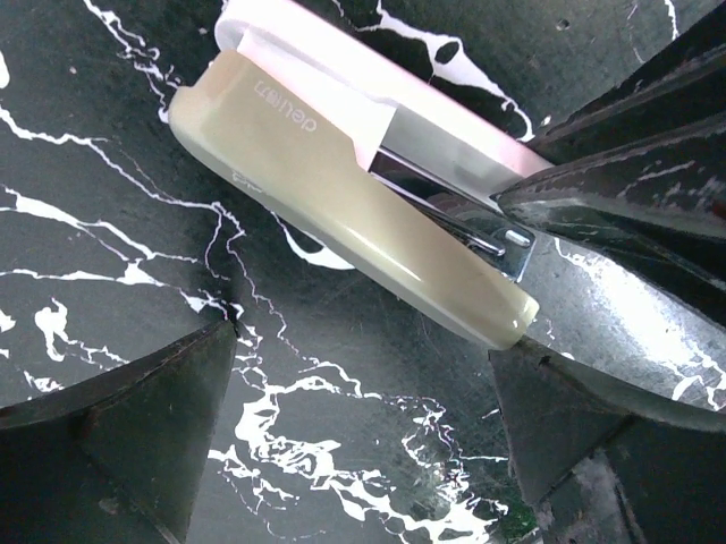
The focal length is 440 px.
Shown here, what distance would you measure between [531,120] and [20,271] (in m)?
0.17

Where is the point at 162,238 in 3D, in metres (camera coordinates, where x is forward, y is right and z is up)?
(0.137, -0.063, 0.012)

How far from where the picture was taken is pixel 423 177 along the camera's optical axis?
12.3 cm

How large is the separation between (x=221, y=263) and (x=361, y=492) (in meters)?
0.12

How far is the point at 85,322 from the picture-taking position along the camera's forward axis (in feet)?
0.48

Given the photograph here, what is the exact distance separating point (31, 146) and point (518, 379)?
0.494 feet

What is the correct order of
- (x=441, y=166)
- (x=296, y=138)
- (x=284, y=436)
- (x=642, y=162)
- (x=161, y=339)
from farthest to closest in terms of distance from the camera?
(x=284, y=436)
(x=161, y=339)
(x=441, y=166)
(x=296, y=138)
(x=642, y=162)

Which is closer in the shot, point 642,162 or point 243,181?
point 642,162

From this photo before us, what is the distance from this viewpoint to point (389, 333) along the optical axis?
161mm

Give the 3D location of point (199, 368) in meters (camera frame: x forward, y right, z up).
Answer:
(0.120, -0.045, -0.025)

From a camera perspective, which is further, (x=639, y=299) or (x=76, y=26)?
(x=639, y=299)

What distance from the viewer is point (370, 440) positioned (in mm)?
183

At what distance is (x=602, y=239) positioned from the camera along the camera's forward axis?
9.9 cm

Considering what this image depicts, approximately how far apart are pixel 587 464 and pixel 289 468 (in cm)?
13.2

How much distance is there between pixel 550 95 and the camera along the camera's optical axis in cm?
13.2

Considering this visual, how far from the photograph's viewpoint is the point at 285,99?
9.5cm

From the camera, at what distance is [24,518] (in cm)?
6.3
